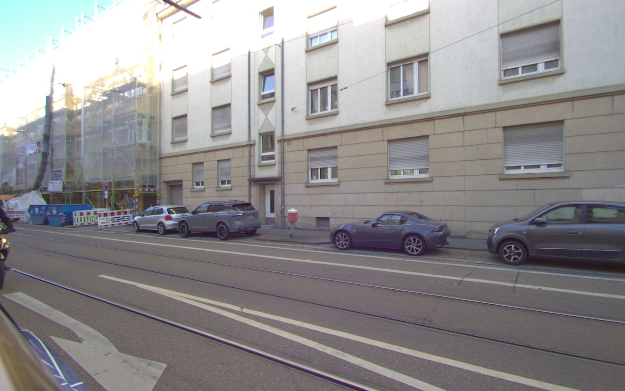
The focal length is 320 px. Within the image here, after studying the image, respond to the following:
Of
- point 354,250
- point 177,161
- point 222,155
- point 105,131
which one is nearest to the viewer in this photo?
point 354,250

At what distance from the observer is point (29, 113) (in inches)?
1314

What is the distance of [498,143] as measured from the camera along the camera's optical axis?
1139 centimetres

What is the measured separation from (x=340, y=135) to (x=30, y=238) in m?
15.2

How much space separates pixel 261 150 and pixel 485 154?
11028mm

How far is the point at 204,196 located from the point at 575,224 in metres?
18.0

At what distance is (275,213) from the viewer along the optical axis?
671 inches

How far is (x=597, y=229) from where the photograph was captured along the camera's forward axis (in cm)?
708

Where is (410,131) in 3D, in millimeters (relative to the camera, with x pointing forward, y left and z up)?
(13144, -4171, 2486)

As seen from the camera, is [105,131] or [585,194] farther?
[105,131]

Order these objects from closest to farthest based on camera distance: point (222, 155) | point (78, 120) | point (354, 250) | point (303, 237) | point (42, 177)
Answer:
point (354, 250) < point (303, 237) < point (222, 155) < point (42, 177) < point (78, 120)

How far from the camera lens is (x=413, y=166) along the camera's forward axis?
13.3m

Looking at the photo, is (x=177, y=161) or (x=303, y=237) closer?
(x=303, y=237)

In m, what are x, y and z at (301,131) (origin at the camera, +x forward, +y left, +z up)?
(16.19, 0.28, 3.05)

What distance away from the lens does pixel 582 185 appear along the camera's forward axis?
1014cm

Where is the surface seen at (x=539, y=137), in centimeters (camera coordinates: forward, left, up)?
(1087, -777, 187)

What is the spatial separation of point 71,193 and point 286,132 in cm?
2175

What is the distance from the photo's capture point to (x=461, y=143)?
12.1 meters

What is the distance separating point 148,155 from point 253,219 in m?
12.7

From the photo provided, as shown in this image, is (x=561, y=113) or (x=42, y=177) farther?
(x=42, y=177)

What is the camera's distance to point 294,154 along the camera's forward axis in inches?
646

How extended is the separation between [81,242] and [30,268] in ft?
20.9

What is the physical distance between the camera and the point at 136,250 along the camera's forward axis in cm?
1069
